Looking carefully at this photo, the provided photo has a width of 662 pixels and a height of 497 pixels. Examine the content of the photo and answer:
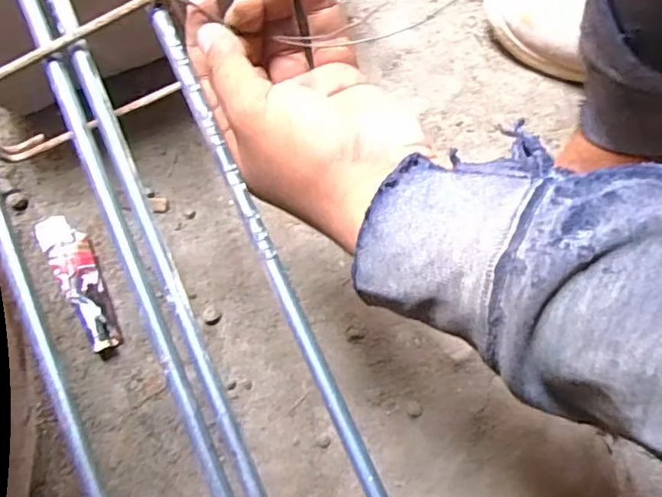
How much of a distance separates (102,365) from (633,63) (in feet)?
1.264

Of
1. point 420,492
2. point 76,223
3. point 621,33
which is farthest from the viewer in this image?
point 76,223

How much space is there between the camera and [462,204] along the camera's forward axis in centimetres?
21.7

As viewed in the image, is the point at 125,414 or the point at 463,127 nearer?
the point at 125,414

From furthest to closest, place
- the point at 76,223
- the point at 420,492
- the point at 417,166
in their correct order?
the point at 76,223 → the point at 420,492 → the point at 417,166

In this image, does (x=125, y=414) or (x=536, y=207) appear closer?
(x=536, y=207)

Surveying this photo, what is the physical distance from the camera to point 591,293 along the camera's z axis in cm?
18.7

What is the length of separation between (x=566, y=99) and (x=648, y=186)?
0.319 m

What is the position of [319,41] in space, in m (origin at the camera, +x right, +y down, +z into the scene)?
(-0.005, -0.097, 0.282)

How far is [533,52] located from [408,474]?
340mm

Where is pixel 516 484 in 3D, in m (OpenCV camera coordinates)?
(0.125, 0.159, 0.407)

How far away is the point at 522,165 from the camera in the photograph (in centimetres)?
22.2

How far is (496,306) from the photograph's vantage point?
0.655ft

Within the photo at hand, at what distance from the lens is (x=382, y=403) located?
1.425ft

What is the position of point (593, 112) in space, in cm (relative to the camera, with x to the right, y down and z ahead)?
(16.1, -8.3, 36.8)

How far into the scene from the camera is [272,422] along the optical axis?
43.2 cm

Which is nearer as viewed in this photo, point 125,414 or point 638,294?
point 638,294

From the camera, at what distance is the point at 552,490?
0.403 m

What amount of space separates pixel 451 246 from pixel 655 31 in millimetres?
182

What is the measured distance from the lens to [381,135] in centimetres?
24.3

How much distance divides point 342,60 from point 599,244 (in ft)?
0.503

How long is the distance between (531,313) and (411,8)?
40.6cm

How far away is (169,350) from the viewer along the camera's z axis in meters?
0.241
